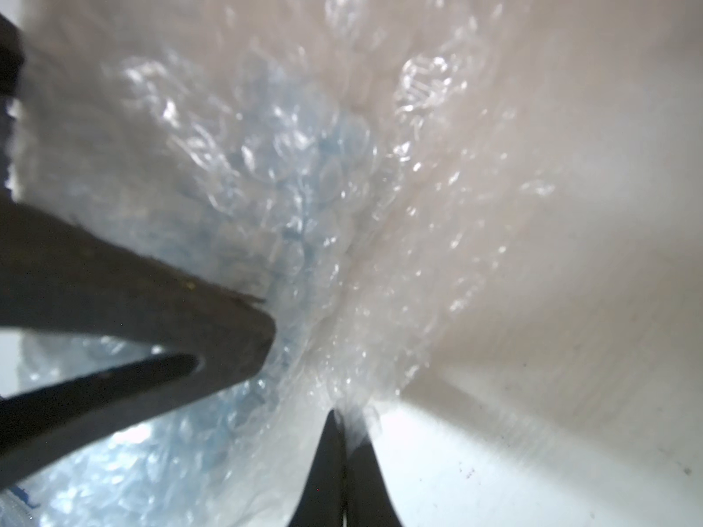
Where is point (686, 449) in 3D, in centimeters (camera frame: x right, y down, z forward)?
(10.1, 5.3, 9.5)

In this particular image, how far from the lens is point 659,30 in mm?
73

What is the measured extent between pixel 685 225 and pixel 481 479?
0.326ft

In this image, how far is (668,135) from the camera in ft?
0.255

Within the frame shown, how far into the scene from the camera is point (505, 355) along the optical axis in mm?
102

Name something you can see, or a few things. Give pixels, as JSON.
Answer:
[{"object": "bluish tint", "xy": [314, 151]}]

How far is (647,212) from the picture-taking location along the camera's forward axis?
82mm

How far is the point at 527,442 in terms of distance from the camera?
10.7 centimetres

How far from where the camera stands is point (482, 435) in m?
0.111

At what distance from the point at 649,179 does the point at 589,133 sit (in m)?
0.019

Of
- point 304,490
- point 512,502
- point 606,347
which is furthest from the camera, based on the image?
point 512,502

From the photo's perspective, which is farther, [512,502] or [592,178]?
[512,502]

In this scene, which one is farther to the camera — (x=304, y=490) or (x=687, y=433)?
(x=687, y=433)

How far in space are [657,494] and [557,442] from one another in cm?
3.1

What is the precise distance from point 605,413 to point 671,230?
55 millimetres

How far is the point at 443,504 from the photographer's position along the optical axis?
0.121 m

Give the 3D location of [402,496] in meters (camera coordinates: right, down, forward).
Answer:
(0.021, 0.090, 0.125)

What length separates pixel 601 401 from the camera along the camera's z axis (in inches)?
3.84
